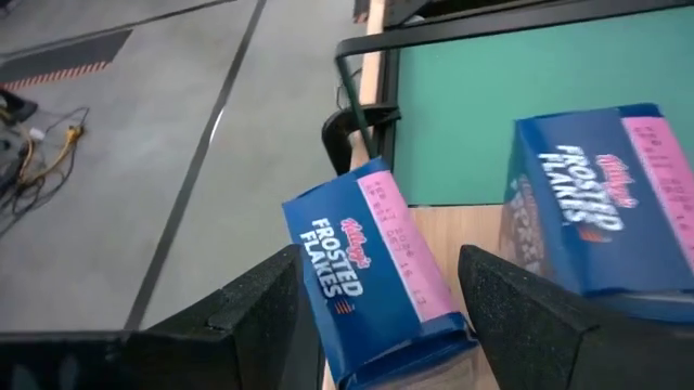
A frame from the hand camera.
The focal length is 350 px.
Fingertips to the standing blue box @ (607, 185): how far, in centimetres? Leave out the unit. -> 6.8
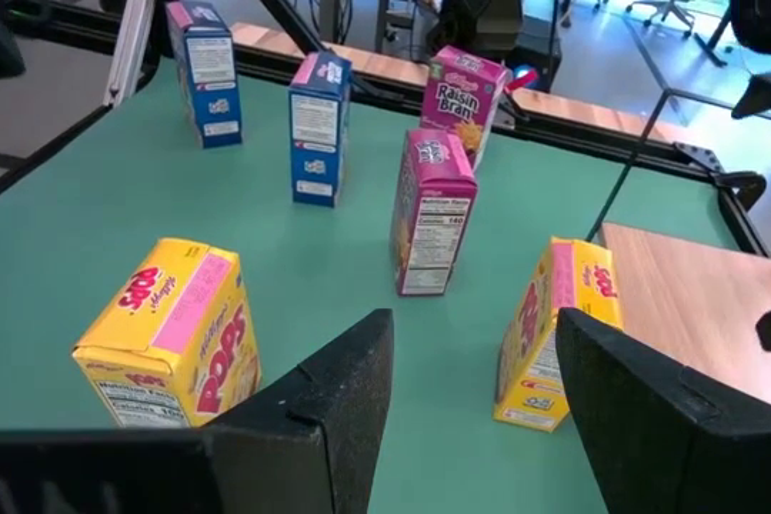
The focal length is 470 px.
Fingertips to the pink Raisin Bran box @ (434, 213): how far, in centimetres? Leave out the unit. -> 23.0
